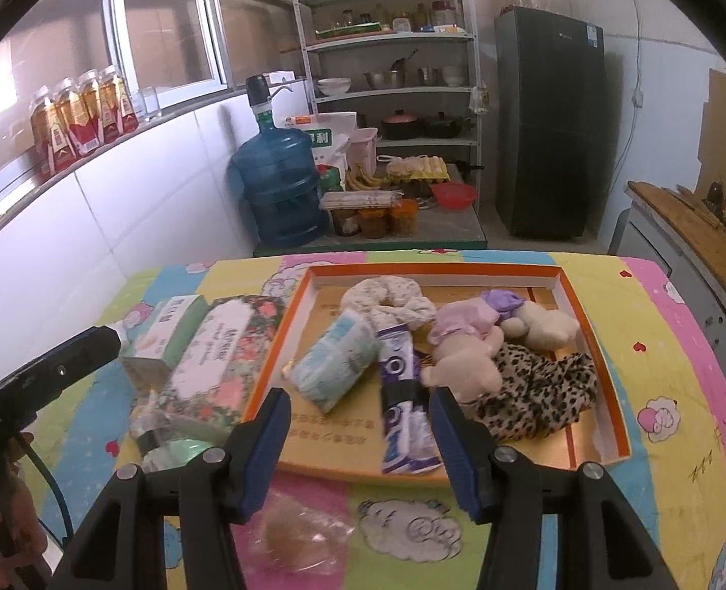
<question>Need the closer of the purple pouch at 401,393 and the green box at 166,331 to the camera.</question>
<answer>the purple pouch</answer>
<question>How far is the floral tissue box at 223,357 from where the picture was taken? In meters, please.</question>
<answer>0.236 m</answer>
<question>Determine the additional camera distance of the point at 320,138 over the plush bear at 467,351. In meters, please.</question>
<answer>0.972 m</answer>
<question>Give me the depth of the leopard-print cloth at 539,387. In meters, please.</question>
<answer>0.203 m</answer>
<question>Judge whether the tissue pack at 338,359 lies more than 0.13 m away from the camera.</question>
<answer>yes</answer>
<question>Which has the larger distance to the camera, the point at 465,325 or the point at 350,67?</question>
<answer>the point at 350,67</answer>
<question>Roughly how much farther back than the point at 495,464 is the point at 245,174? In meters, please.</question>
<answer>0.840 m</answer>
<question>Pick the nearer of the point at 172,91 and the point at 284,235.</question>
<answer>the point at 172,91</answer>
